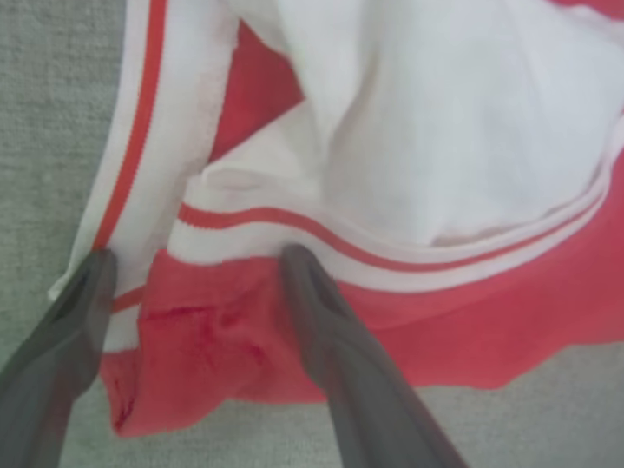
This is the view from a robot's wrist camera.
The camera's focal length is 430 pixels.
How far away from the viewer does the surface at (622, 38) sit? Use centimeters. Number only. Answer: 13.5
Give the depth of the surface at (65, 229) relative to the camera. Use centimeters. Number only. Answer: 8.1
The surface at (298, 305) is how far from the camera? Use centimeters. Number only. Answer: 9.2
